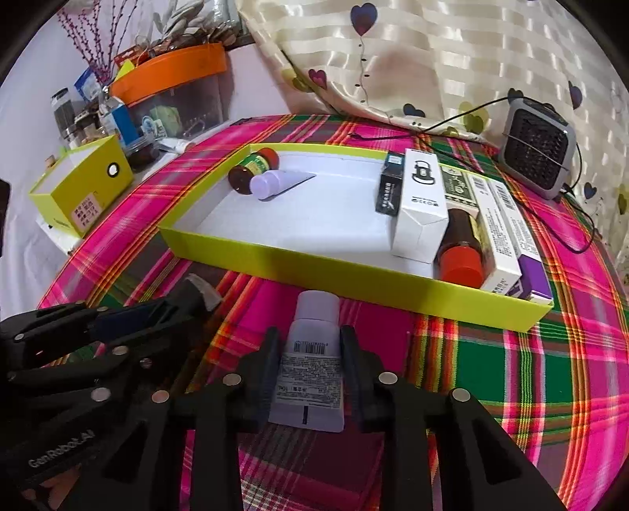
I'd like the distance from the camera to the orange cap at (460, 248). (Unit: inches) 4.9 inches
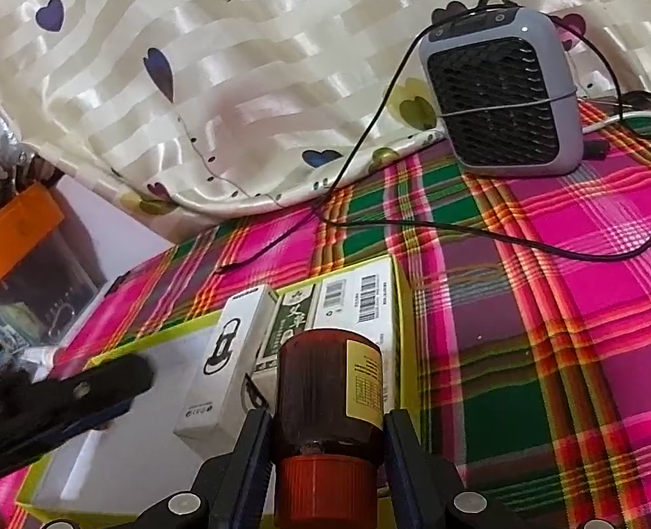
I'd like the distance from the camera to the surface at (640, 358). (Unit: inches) 5.8 inches
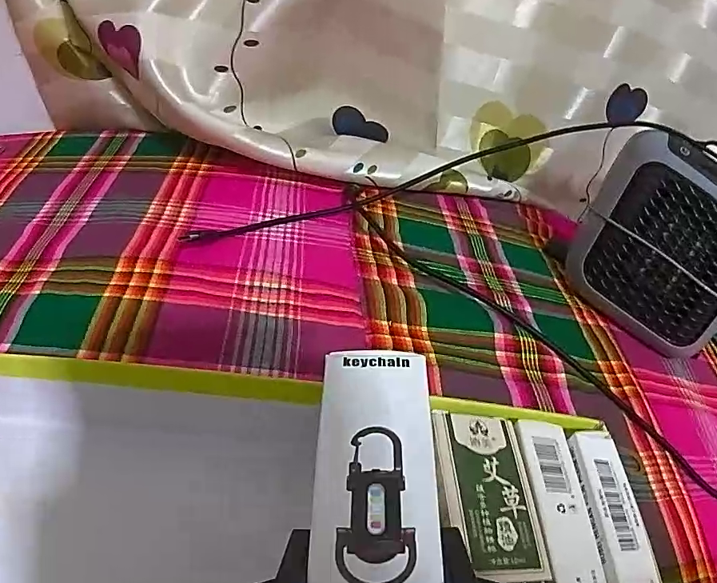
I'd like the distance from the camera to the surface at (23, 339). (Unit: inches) 7.2 inches
